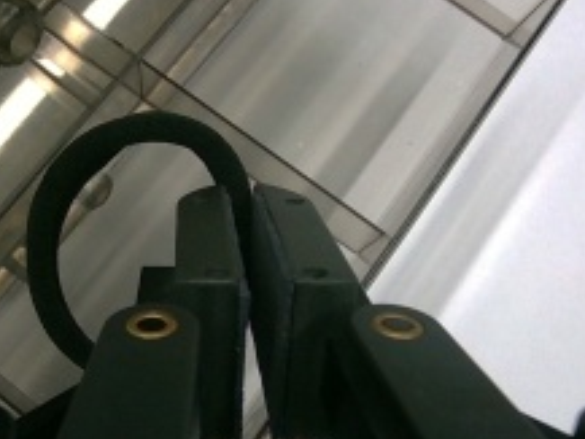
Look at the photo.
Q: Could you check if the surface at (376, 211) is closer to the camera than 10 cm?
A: No.
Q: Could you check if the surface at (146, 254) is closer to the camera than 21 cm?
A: Yes.
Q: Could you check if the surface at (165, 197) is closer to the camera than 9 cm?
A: No.
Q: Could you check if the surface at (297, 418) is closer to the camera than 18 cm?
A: Yes.
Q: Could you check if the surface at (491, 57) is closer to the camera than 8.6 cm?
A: No.
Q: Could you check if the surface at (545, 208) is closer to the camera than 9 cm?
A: No.
